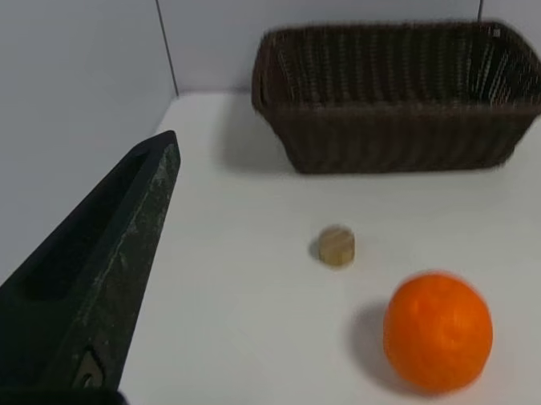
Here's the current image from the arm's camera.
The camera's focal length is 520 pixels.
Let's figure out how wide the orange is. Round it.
roughly 7 cm

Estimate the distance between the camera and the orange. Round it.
Close to 32 cm.

